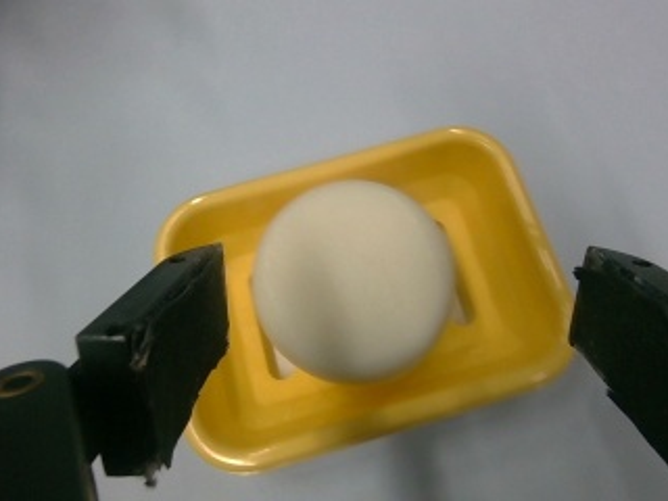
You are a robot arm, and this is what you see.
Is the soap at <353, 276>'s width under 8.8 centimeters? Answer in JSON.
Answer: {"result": true}
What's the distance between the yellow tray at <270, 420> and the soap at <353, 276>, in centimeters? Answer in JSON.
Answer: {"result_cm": 6.1}
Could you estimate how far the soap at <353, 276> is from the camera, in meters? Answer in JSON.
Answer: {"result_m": 0.136}
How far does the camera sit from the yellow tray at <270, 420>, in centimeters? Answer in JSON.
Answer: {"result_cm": 15.6}
